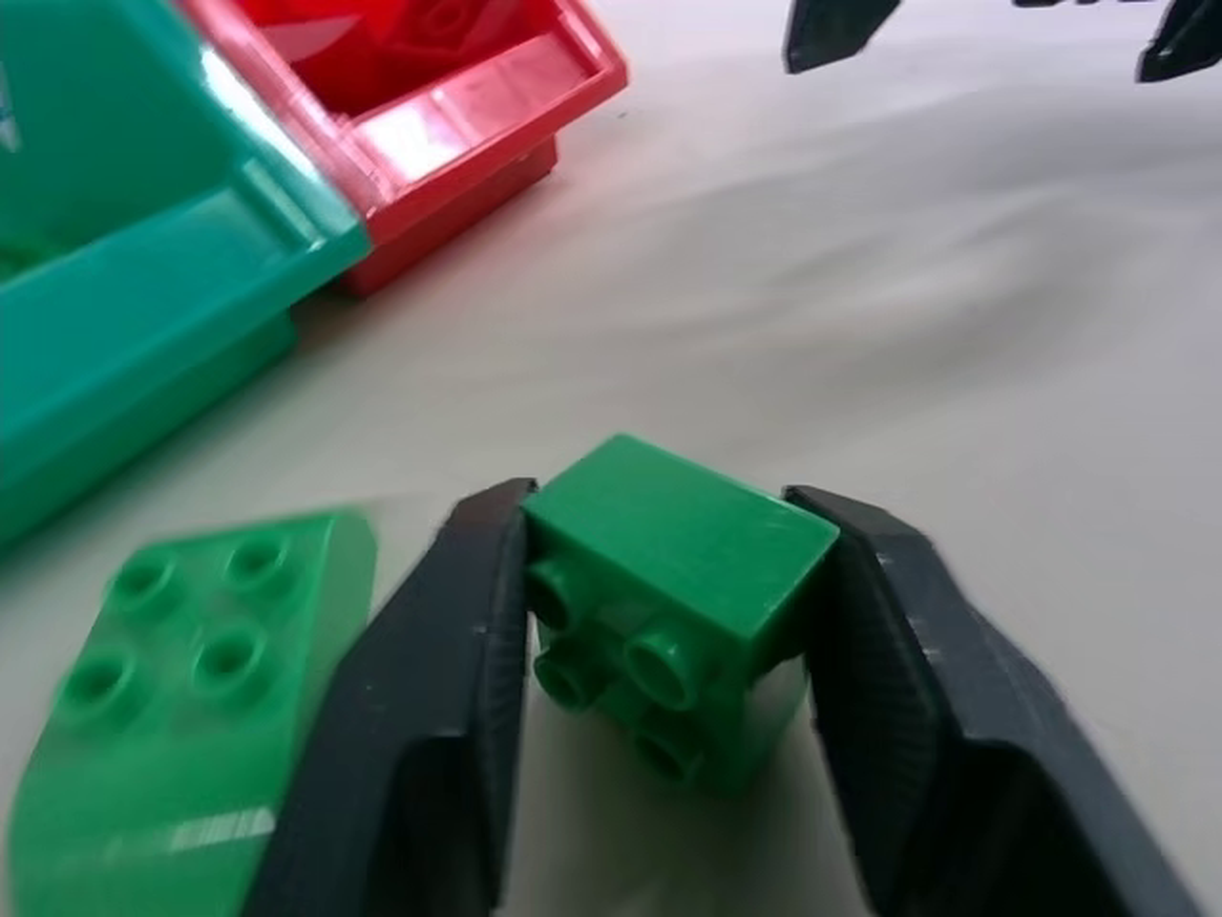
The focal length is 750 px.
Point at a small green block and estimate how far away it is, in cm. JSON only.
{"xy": [680, 574], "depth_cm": 8.3}
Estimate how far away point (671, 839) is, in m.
0.088
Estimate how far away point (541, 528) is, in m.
0.095
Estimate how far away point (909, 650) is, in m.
0.069
